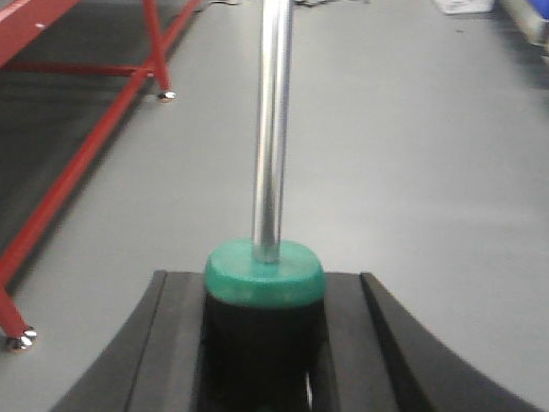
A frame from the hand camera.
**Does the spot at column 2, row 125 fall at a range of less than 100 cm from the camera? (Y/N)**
N

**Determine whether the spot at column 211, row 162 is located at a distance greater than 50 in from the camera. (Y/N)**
Y

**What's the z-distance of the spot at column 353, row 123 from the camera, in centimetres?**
224.7 cm

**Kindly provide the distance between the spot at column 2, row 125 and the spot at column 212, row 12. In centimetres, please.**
154.7 cm

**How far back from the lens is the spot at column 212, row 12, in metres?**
3.243 m

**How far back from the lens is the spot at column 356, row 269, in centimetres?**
164.0 cm

